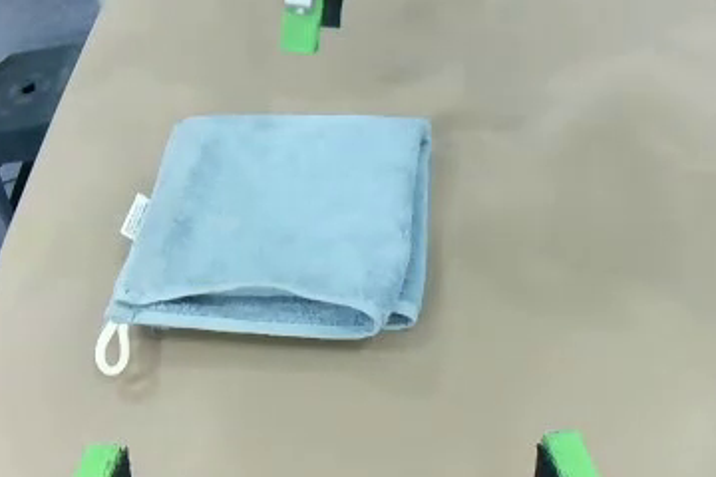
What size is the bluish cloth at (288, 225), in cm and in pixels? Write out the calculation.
True span: about 18.7 cm
Endpoints: (145, 220), (425, 230)
Span in the image = sqrt((425 - 145)^2 + (230 - 220)^2) = 280 px
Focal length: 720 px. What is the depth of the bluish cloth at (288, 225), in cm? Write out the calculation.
Distance from the camera = focal length * true span / span in the image = 720 * 18.7 / 280 = 48.1 cm
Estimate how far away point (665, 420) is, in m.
0.361
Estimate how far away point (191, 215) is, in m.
0.477
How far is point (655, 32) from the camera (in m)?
0.562
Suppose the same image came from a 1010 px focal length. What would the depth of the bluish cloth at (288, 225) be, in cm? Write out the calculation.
Distance from the camera = focal length * true span / span in the image = 1010 * 18.7 / 280 = 67.5 cm
